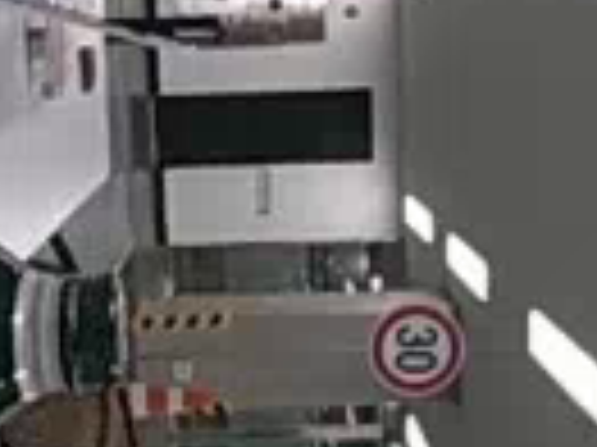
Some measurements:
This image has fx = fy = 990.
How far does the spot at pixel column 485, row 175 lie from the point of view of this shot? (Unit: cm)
671.7cm
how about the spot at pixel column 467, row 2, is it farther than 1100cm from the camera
no
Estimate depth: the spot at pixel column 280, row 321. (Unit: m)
7.580m
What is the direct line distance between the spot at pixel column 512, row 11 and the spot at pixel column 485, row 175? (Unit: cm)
116.8cm
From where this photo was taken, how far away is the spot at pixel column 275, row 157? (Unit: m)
9.639m
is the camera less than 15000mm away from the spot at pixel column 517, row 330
yes
